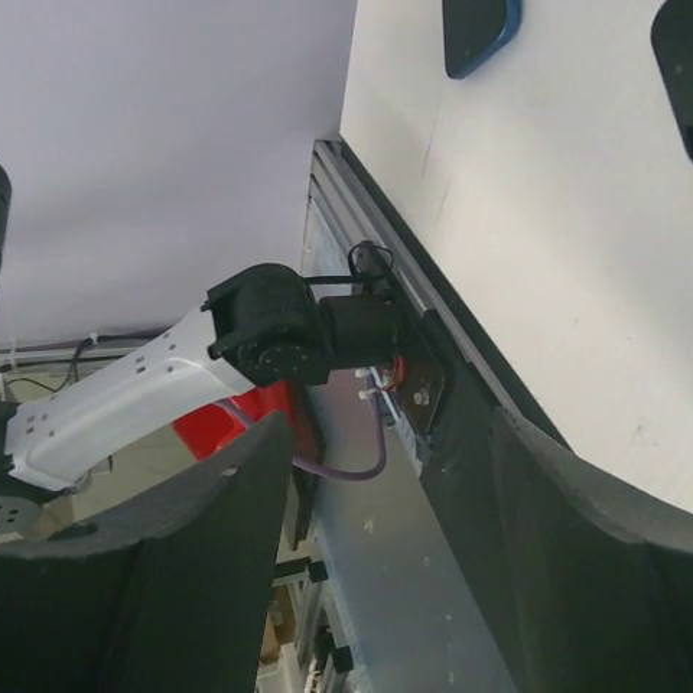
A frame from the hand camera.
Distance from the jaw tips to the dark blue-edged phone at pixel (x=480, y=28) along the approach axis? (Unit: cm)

Estimated 27.4 cm.

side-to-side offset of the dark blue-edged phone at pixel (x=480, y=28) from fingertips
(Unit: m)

That's 0.050 m to the right.

